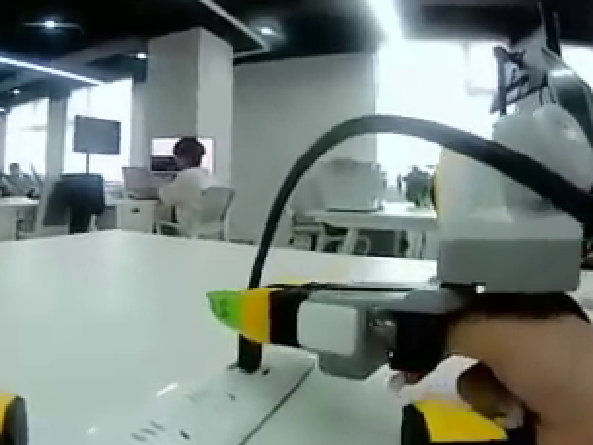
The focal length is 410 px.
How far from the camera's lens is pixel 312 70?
5.116m

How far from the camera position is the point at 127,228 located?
2679 mm

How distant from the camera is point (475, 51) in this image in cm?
420.9

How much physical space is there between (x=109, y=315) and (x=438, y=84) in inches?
190.52

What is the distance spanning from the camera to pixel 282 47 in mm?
5032

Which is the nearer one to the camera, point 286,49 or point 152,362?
point 152,362

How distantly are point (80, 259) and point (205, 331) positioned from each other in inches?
13.06

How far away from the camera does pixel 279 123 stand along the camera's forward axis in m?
5.323

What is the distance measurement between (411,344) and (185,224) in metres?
2.989

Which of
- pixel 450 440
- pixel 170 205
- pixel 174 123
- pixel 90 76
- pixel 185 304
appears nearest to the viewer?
pixel 450 440

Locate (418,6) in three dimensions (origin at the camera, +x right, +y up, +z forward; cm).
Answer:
(138.7, 218.4, 374.5)

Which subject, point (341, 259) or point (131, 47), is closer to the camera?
point (341, 259)

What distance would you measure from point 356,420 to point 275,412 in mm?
42

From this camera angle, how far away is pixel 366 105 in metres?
4.879

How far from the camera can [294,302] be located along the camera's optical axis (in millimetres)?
188

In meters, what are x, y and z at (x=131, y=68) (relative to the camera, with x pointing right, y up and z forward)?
(-2.389, 2.310, 5.454)

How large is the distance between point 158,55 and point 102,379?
464.3 cm

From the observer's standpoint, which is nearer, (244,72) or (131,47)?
(131,47)

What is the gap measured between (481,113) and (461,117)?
0.244 metres

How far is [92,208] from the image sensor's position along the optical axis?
2017 mm

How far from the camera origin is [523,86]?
1.397 metres

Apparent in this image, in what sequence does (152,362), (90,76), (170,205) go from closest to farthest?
(152,362) → (170,205) → (90,76)

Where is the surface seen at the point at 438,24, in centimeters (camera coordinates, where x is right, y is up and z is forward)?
(173.2, 219.2, 412.9)
